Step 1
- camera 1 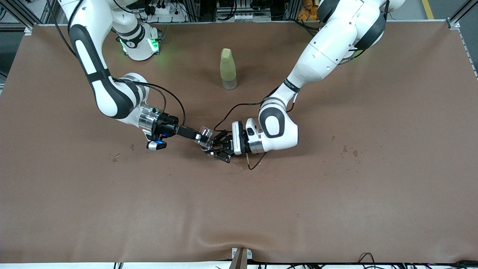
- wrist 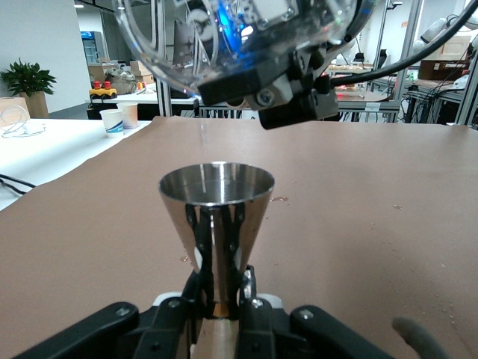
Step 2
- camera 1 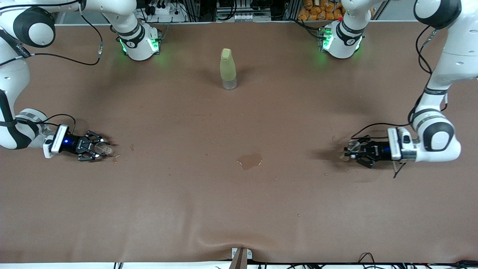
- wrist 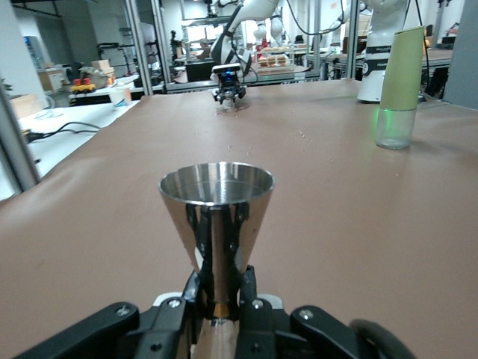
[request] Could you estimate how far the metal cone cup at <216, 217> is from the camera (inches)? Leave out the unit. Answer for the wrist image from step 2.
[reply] 3.8
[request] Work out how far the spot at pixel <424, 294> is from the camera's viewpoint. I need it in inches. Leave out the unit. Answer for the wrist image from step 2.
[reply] 11.0
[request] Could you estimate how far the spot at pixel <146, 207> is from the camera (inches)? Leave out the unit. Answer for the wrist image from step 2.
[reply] 18.9
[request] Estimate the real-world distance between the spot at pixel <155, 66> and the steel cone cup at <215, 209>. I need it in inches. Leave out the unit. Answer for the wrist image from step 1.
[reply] 5.0
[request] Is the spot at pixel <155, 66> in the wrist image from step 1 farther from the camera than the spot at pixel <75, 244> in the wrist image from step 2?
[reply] No
